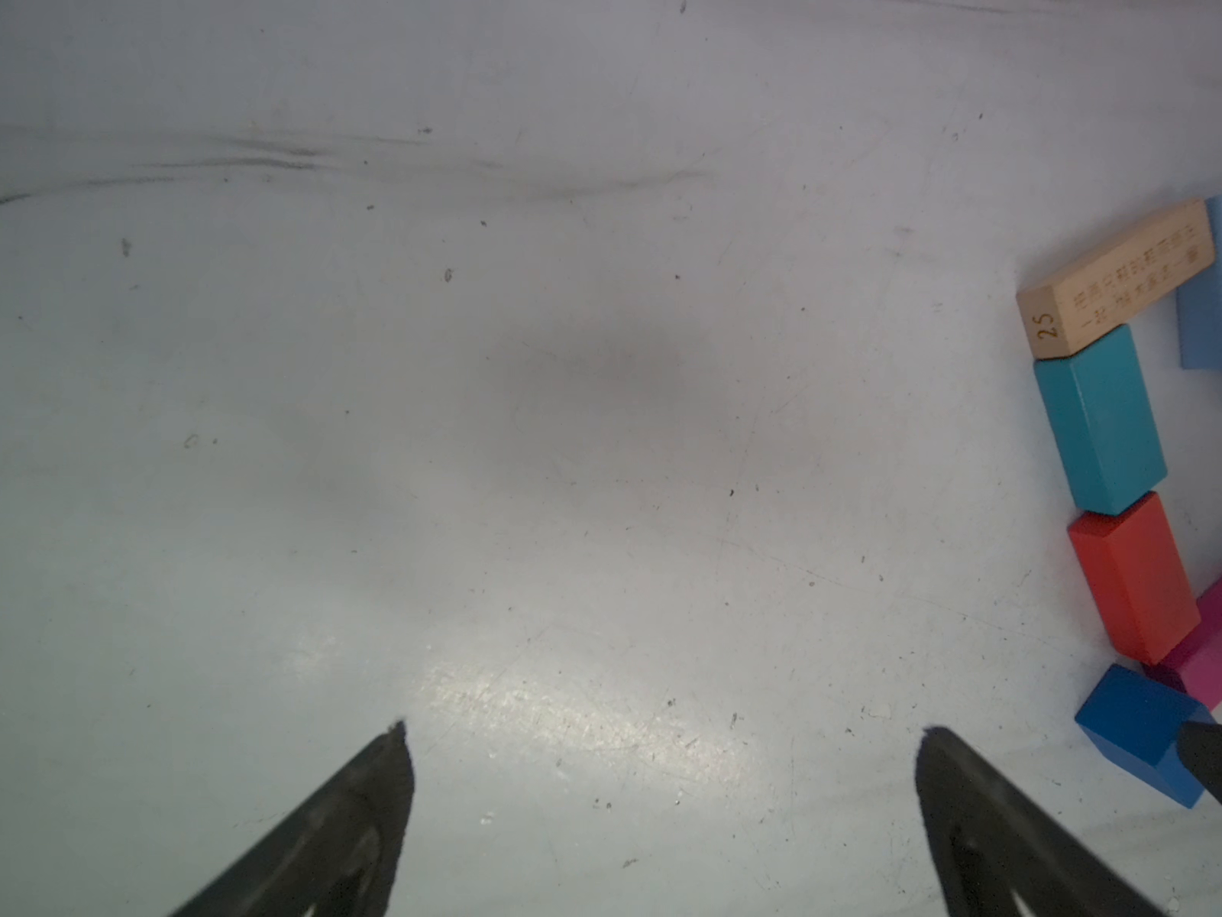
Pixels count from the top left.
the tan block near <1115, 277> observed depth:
178 mm
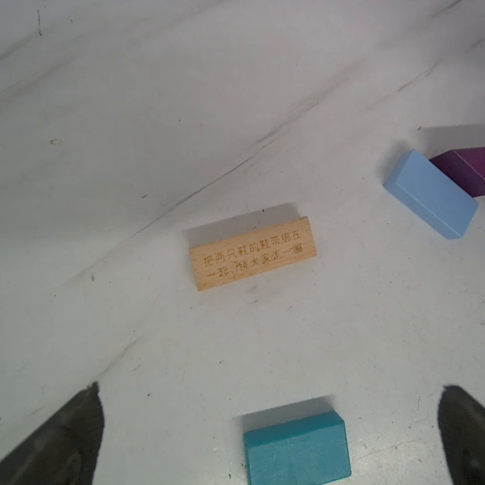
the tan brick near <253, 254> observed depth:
200 mm
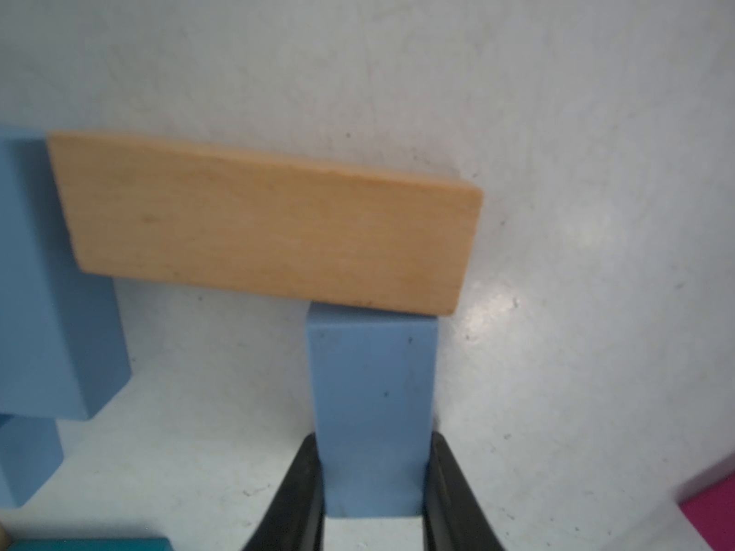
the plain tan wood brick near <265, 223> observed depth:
56 mm
